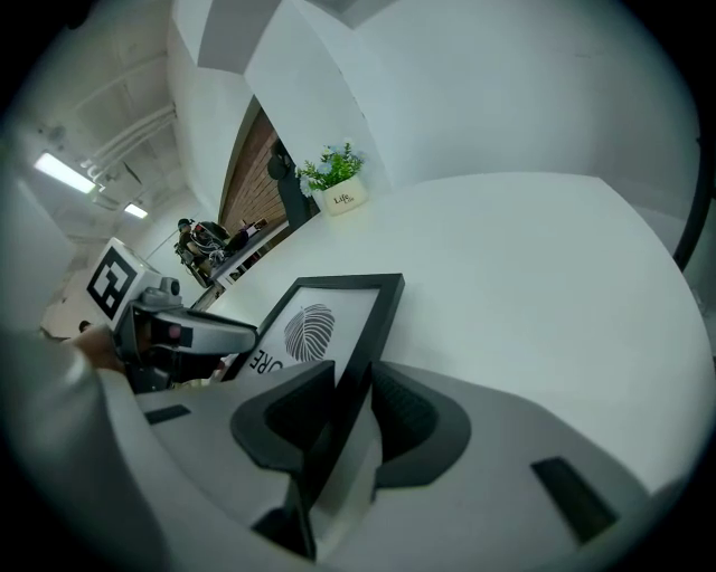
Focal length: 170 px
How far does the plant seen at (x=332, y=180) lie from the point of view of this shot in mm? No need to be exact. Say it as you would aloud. three hundred ninety-five millimetres
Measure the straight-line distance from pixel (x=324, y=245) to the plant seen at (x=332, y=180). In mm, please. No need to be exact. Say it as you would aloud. two hundred millimetres
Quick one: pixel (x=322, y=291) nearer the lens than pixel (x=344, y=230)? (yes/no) yes
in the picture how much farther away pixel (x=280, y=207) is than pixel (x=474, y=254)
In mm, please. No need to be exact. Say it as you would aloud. one thousand two hundred thirty-eight millimetres
